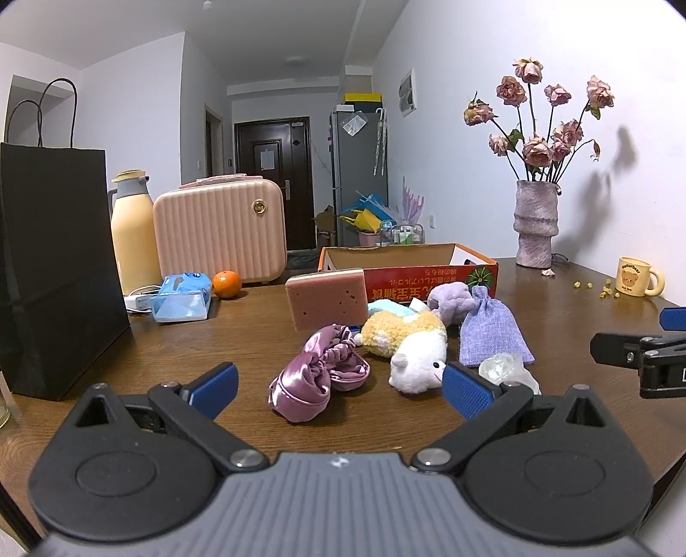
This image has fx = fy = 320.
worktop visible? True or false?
True
